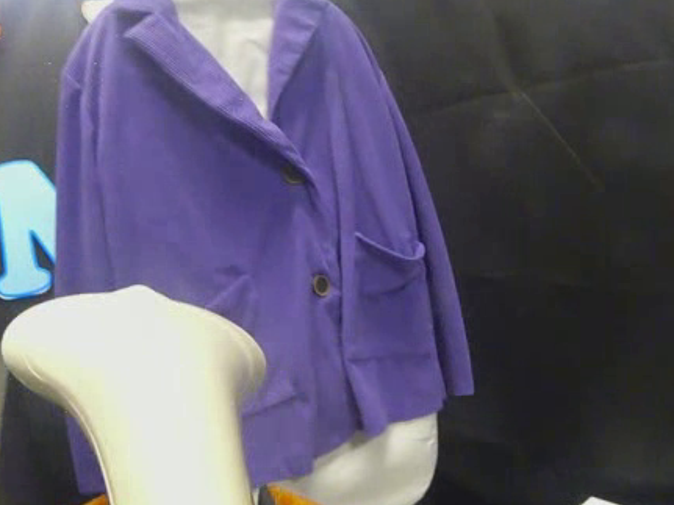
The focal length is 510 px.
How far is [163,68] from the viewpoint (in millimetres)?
440

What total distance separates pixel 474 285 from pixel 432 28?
2.070 feet

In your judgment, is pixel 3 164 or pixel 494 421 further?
pixel 494 421

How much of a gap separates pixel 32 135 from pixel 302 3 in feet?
2.247

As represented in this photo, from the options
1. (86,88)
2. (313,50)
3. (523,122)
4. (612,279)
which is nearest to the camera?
(86,88)

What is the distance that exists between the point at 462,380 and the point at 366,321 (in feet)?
0.565

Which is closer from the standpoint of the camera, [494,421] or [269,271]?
[269,271]

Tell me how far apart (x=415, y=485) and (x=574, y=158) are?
2.084 feet

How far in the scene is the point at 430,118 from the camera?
3.568 ft

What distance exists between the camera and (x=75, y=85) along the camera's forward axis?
43.5 cm

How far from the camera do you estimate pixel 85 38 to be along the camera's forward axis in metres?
0.444

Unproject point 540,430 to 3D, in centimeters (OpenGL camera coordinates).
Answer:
(42.2, -38.1, -90.1)

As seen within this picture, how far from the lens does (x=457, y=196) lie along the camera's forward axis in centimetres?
105.2

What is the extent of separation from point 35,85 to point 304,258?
0.825m

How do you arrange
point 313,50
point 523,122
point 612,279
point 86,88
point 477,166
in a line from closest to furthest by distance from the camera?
point 86,88 < point 313,50 < point 612,279 < point 523,122 < point 477,166

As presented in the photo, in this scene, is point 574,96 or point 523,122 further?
point 523,122

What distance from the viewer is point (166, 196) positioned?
449mm

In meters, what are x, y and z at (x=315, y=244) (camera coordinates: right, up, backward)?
(-0.020, 0.009, -0.492)

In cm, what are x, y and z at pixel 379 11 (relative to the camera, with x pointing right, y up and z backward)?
(14.4, 68.4, -116.1)

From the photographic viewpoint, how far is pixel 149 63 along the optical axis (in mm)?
446

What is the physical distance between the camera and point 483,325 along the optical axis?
102.4 centimetres

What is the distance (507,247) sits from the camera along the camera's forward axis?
956 millimetres

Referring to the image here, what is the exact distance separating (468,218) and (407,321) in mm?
559
